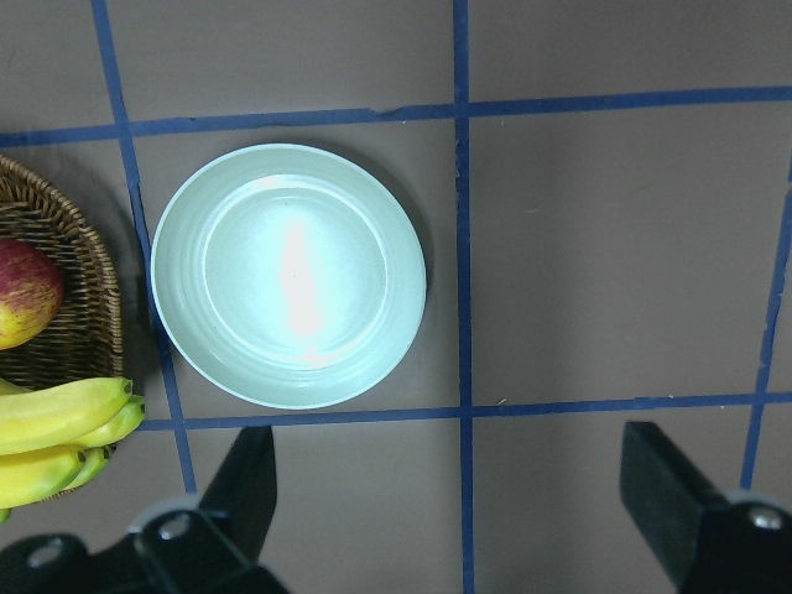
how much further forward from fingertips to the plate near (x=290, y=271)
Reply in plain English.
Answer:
0.272m from the fingertips.
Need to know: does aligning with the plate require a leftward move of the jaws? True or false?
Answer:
True
